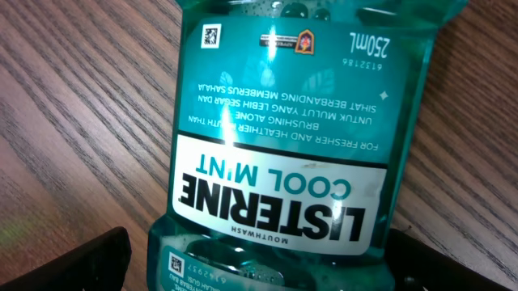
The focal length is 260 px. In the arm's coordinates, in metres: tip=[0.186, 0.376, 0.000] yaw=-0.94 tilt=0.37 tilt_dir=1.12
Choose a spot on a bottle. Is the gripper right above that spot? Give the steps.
Bottle: pixel (303, 69)
Going straight down, the gripper lands at: (255, 240)
Error right in the image: about 0.016 m
Error up in the image: about 0.055 m
Image right, in the arm's axes = (cos(yaw), sin(yaw)) = (cos(-0.94), sin(-0.94)) = (0.590, -0.808)
Image up, in the arm's axes = (-sin(yaw), cos(yaw)) = (0.808, 0.590)
Move = error right * image right + error up * image up = 0.016 * (0.590, -0.808) + 0.055 * (0.808, 0.590) = (0.054, 0.020) m
Goal = tip + move = (0.186, 0.376) + (0.054, 0.020) = (0.240, 0.396) m
Distance to move = sqrt(0.054^2 + 0.020^2) = 0.058 m
Lined up (within 0.02 m)? 0.058 >= 0.02, so no
